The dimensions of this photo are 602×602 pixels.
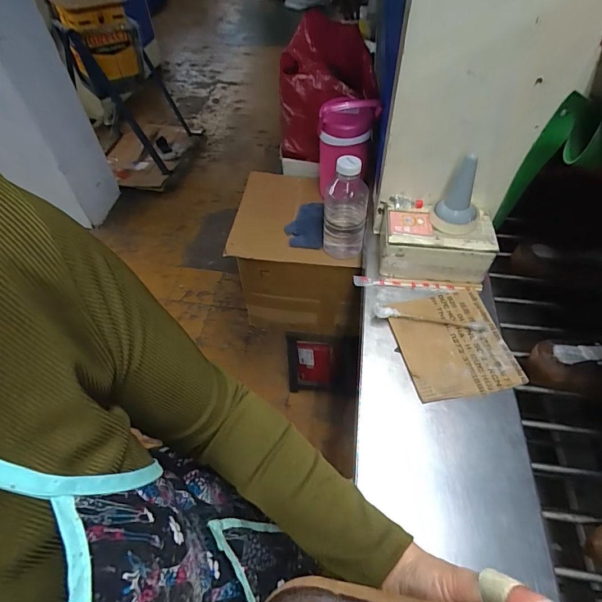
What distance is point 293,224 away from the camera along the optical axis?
96.9 cm

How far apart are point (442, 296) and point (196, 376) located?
1.793 feet

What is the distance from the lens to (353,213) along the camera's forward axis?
859mm

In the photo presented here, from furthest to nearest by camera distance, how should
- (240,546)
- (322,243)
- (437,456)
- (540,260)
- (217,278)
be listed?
(217,278)
(322,243)
(540,260)
(437,456)
(240,546)

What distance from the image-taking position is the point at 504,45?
54.3cm

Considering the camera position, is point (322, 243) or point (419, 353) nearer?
point (419, 353)

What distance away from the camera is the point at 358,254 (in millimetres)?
910

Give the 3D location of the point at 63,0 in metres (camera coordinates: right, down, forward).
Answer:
(-1.081, -1.367, 1.756)

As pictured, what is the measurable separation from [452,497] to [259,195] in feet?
2.938

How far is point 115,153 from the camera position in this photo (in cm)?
250.0

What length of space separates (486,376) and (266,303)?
59.3 cm

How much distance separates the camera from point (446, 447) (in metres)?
0.550

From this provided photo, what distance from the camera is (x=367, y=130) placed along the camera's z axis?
0.895 metres

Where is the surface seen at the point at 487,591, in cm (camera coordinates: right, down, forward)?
(10.9, 17.1, 22.7)

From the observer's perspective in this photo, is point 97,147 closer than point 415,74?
No

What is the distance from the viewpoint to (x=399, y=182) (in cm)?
73.3

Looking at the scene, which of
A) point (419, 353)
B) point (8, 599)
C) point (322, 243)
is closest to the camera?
point (8, 599)

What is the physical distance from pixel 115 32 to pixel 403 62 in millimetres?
1877

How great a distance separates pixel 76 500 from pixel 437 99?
0.692m

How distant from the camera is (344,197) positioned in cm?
85.2

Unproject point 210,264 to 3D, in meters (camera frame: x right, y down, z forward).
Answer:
(-0.459, -0.184, 1.953)

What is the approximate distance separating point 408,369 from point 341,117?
56.4cm

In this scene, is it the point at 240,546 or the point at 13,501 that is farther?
the point at 240,546
